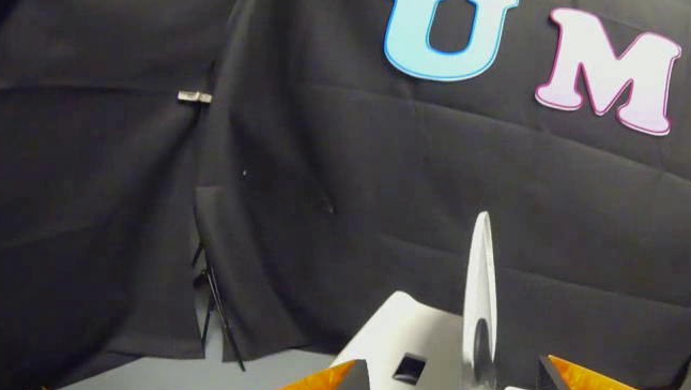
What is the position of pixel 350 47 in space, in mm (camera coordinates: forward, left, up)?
(916, 17, 481)

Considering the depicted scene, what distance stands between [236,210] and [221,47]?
24.68 inches

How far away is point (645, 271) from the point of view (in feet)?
2.160

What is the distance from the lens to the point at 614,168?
665 millimetres

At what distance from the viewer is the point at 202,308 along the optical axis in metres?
1.302

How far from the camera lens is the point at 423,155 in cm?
89.3

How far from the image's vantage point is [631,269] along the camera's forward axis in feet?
2.230

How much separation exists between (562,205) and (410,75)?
1.852 ft

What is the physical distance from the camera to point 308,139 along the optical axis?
1033 mm

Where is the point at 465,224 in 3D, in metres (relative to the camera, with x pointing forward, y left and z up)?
(0.882, -0.321, -0.091)

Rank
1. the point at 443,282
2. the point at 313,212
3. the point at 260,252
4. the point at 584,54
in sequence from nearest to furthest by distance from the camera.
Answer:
the point at 584,54
the point at 443,282
the point at 313,212
the point at 260,252

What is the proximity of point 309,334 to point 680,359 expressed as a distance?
56.17 inches

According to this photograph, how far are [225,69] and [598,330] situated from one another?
1.530 meters

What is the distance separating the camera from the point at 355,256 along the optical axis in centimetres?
105.9

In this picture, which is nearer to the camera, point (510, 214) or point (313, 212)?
point (510, 214)

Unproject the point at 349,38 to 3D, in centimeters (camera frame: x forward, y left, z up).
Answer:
(91.2, 2.4, 51.7)

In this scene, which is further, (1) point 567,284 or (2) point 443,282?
(2) point 443,282

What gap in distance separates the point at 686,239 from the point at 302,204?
3.827 ft

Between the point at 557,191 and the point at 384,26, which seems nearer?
the point at 557,191

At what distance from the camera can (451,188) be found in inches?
34.55

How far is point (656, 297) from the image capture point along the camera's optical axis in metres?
0.650

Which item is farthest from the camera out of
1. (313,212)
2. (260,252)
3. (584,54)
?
(260,252)

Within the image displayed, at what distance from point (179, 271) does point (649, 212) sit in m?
1.494
